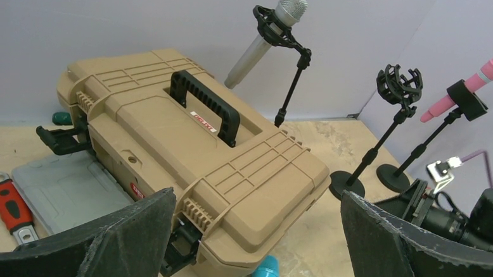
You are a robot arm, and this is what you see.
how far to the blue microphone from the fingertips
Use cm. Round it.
37 cm
